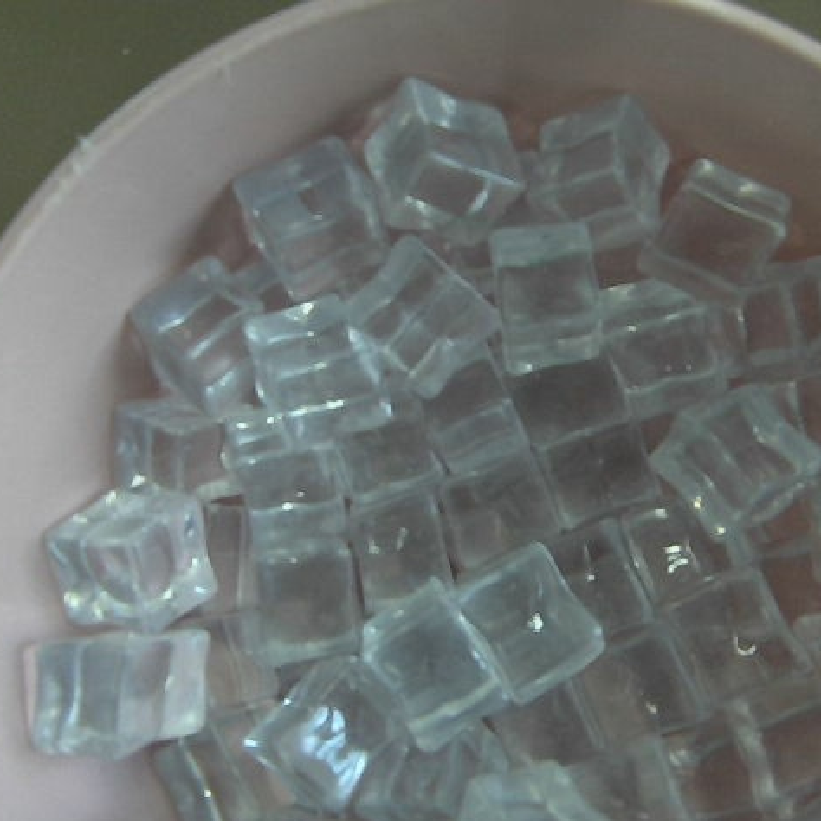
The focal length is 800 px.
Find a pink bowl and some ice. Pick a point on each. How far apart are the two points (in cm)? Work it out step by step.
Pink bowl: pixel (9, 437), depth: about 13.9 cm
Ice: pixel (109, 693), depth: about 14.3 cm
Offset in the image plane: about 4.9 cm
Depth offset = 14.3 - 13.9 = 0.4 cm
Distance = sqrt(offset in the image plane^2 + depth offset^2) = sqrt(4.9^2 + 0.4^2) = 4.9 cm
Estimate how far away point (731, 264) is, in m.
0.16
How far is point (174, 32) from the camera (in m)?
0.23
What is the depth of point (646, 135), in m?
0.16
